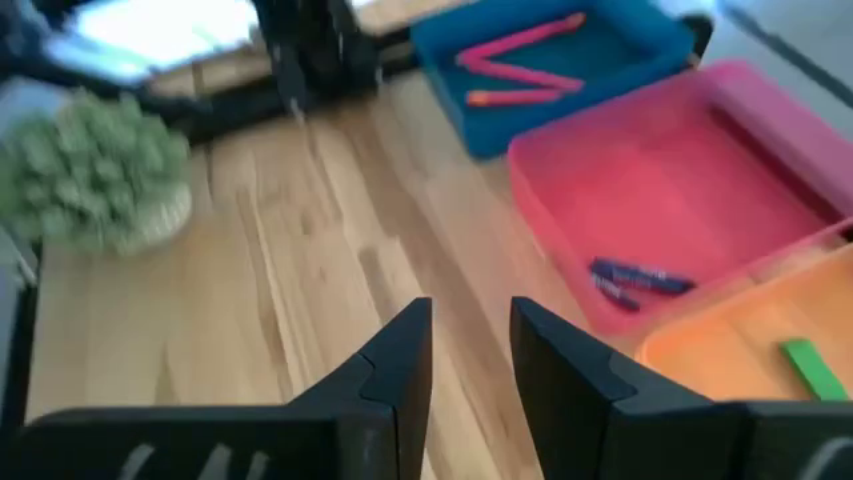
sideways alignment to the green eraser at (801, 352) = 27.3 centimeters right
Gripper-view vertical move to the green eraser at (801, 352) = Down
